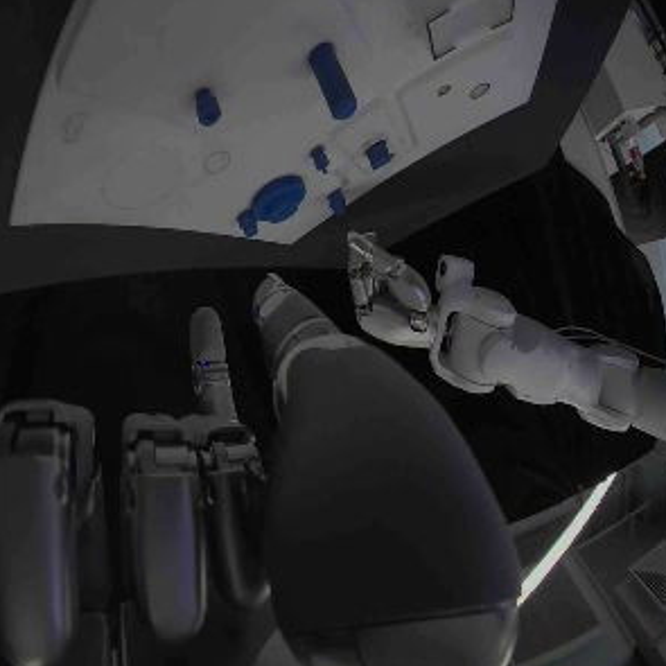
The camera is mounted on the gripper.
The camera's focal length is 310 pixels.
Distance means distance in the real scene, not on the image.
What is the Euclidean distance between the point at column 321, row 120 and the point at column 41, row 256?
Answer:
About 26 centimetres.
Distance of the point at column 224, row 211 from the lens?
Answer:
About 30 centimetres.
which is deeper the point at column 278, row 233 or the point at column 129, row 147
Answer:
The point at column 278, row 233.
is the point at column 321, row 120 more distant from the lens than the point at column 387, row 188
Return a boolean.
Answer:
False
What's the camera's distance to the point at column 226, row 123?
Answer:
About 18 centimetres.
